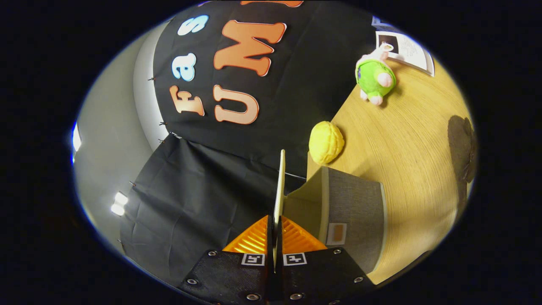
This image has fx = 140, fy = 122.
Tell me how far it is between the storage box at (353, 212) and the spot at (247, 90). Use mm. 753 mm
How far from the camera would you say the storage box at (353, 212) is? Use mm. 172 mm
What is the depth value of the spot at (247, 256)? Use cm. 6.5 cm
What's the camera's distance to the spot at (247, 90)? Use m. 0.657 m
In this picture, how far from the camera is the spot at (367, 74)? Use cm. 22.1 cm
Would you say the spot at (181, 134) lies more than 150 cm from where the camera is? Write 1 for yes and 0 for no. 0
